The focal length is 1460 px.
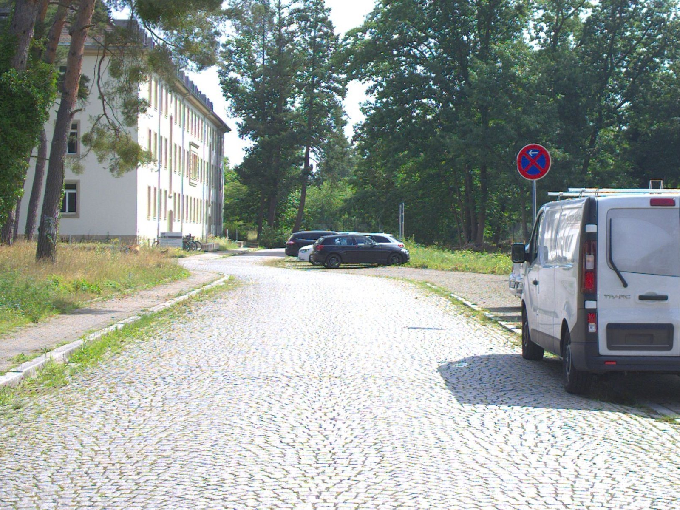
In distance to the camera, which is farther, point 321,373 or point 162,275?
point 162,275

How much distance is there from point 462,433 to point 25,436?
3.13 meters

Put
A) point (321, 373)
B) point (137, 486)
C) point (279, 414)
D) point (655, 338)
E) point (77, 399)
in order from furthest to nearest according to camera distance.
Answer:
point (321, 373) > point (655, 338) > point (77, 399) > point (279, 414) > point (137, 486)

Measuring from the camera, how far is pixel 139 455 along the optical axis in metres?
9.50

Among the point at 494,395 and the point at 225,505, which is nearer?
the point at 225,505

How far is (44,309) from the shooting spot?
22.2 metres

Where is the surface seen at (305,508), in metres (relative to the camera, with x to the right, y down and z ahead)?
(-0.18, 1.33, 7.69)

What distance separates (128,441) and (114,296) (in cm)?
1851

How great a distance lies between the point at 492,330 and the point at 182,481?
13.8 m

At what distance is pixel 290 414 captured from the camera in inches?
452

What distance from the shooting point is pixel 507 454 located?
9614mm

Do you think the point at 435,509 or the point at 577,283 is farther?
the point at 577,283

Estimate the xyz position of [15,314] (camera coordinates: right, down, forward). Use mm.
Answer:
(-4377, 799, 19752)

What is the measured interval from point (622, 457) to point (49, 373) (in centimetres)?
767

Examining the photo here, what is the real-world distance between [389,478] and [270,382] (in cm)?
532

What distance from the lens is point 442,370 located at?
15228mm

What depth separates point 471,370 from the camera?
15188 mm

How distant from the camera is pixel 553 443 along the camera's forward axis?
401 inches

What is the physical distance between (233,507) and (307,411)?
3900 millimetres

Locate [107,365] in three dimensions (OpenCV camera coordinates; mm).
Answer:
(-2529, 1189, 15874)

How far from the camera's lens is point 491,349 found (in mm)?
18248

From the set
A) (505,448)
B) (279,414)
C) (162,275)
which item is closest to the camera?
(505,448)

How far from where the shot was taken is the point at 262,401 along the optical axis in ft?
40.2
